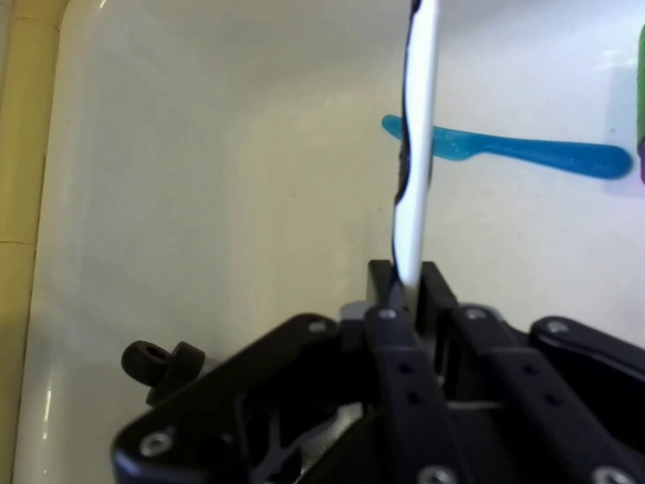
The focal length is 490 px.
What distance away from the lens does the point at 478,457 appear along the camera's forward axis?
8.3 centimetres

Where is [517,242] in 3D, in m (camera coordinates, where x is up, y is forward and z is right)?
(0.000, 0.343, 0.134)

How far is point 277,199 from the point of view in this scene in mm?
420

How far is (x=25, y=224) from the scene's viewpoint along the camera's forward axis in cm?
28.7

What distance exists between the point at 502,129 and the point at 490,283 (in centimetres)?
11.4

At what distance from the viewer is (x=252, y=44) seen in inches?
15.29

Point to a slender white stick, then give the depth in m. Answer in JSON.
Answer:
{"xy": [418, 144], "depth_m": 0.144}

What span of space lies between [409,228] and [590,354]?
0.058 m

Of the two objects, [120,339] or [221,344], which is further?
[221,344]

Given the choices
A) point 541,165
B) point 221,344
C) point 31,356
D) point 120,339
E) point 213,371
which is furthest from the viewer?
point 221,344

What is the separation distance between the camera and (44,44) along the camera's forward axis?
32.1cm

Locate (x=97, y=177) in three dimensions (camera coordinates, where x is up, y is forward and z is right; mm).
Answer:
(42, 313, -144)

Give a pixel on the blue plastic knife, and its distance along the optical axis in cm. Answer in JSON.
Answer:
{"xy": [517, 148], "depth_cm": 35.6}

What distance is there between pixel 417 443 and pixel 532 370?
3.5 cm

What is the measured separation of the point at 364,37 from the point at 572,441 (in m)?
0.360

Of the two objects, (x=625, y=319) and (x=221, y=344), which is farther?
(x=221, y=344)

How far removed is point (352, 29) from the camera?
1.231 feet

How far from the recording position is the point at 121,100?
0.339 meters

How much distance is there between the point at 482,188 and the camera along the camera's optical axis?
0.361 m
